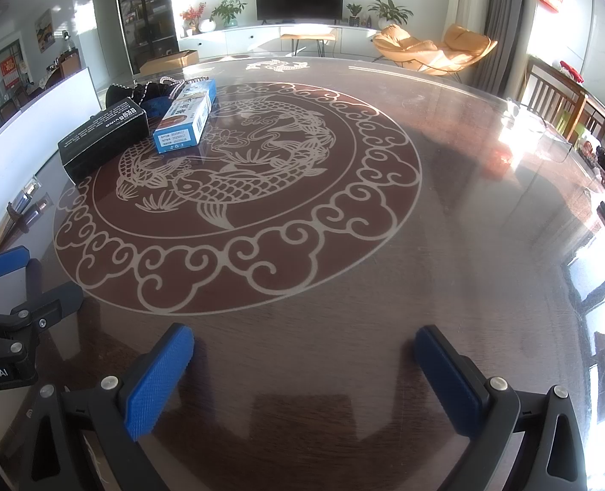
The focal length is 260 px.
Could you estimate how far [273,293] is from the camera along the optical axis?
12.6cm

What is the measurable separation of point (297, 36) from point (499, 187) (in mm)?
2544

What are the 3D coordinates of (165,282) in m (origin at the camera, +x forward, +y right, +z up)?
(0.129, -0.075, -0.020)

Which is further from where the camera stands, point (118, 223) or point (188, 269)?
point (118, 223)

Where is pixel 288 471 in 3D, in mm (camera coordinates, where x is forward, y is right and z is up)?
(76, -6, -90)

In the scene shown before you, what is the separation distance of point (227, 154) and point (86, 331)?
167mm

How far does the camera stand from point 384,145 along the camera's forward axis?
21.0cm

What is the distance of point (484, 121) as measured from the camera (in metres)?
0.281

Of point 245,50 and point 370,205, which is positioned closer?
point 370,205

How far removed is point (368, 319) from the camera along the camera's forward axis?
11.8cm

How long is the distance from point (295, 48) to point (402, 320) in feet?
9.104

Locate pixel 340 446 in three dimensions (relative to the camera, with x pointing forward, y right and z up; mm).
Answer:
(83, 16, -82)

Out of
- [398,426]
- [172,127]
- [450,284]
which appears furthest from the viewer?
[172,127]

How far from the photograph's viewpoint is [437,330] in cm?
9.8

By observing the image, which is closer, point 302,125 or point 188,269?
point 188,269

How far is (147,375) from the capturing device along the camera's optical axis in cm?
6.9

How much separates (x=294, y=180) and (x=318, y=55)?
2640 millimetres

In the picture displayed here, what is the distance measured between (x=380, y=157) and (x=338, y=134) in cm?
4.8

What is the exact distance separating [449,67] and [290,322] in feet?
6.610

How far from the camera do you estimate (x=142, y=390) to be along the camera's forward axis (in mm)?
63

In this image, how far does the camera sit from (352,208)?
0.162 m

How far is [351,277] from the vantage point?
0.433 ft

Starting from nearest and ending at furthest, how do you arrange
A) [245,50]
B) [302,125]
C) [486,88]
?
[302,125] < [486,88] < [245,50]
